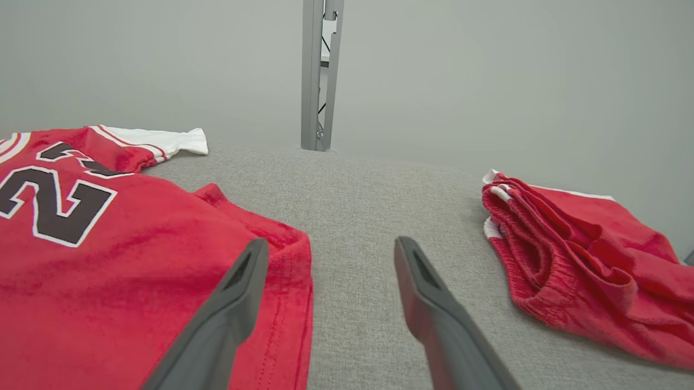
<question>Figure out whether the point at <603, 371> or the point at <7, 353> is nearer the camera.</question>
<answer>point at <7, 353></answer>
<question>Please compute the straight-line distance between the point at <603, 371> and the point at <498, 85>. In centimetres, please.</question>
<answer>56.7</answer>
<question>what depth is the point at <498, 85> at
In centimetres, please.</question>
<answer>62.8</answer>
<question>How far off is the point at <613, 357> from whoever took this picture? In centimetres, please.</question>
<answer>18.3</answer>
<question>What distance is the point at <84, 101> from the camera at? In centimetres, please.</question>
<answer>65.1</answer>
